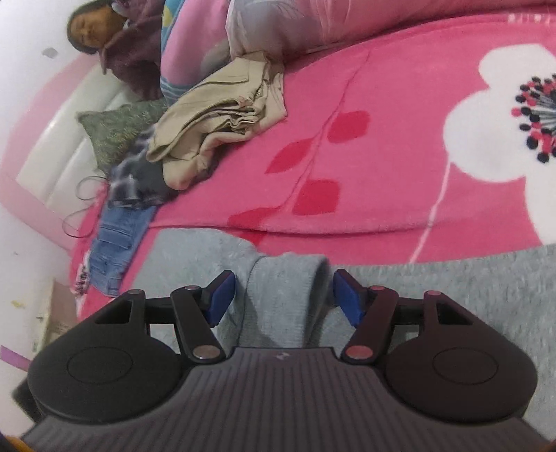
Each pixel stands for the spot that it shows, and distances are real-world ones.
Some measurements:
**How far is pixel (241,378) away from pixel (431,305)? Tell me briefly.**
Estimated: 0.064 m.

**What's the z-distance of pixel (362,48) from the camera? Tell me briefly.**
Roughly 0.300 m from the viewpoint.

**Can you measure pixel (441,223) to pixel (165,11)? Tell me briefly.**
Looks like 0.685 m.

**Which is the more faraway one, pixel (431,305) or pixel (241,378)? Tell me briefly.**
Pixel (431,305) is deeper.

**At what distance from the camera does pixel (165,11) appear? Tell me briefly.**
About 0.435 m from the camera.

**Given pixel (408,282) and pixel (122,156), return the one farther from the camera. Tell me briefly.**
Pixel (122,156) is further.

